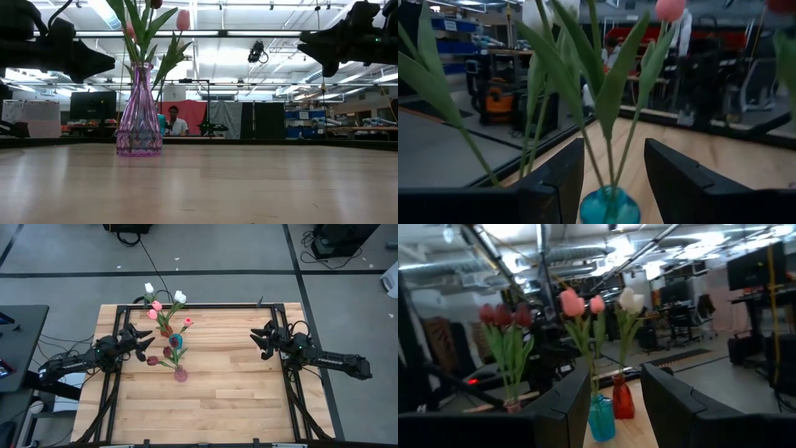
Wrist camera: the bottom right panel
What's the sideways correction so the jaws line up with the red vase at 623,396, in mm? About 51 millimeters right, I think.
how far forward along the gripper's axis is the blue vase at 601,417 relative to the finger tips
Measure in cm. About 25.5 centimeters.
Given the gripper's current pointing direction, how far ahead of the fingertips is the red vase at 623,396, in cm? 33.8 centimeters from the fingertips.
